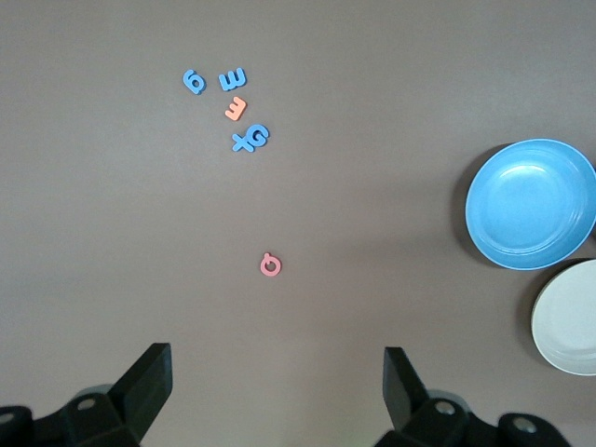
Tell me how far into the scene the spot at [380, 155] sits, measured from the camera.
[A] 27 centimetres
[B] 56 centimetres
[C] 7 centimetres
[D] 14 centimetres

B

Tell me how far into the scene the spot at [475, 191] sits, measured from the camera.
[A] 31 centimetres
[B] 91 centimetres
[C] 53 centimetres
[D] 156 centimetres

C

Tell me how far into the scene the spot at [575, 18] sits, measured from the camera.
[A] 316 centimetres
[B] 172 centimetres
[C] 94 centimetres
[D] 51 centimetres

D

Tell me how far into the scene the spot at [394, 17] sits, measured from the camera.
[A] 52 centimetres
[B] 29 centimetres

A

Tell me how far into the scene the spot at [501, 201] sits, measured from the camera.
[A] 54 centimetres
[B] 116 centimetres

A

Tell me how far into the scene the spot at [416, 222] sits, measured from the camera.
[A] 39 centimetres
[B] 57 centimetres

B

